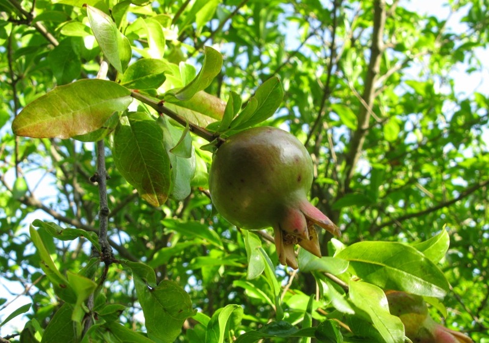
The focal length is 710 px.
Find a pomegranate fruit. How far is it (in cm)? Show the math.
Location: (268, 188)
Opposite edges: (231, 136), (318, 256)
Size in the image = √((318 − 231)² + (256 − 136)²) = 148 px
True size ≈ 7.1 cm
Depth = focal length × true size / size in the image = 710 × 7.1 / 148 = 34.1 cm
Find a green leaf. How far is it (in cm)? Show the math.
Location: (71, 110)
Opposite edges: (13, 128), (130, 91)
Size in the image = √((130 − 13)² + (128 − 91)²) = 123 px
True size ≈ 5.8 cm
Depth = focal length × true size / size in the image = 710 × 5.8 / 123 = 33.5 cm
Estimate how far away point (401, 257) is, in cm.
38.2
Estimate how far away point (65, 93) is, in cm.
33.3
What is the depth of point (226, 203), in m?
0.346
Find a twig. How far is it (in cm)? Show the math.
Location: (177, 118)
Opposite edges: (131, 92), (222, 142)
Size in the image = √((222 − 131)² + (142 − 92)²) = 104 px
True size ≈ 5.4 cm
Depth = focal length × true size / size in the image = 710 × 5.4 / 104 = 36.9 cm
